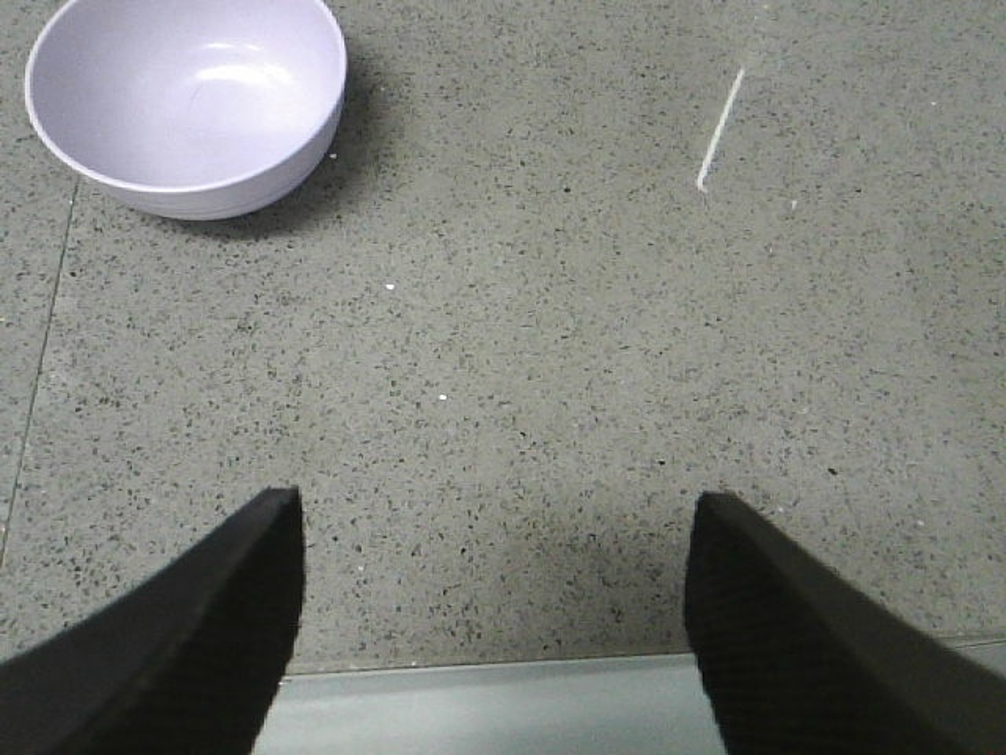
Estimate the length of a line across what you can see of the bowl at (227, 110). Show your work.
Real size ~ 12.5 cm
Edges: (29, 110), (340, 110)
Apparent size = 340 - 29 = 311 px
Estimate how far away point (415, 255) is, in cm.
37.0
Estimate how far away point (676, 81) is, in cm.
42.4
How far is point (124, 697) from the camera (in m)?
0.065
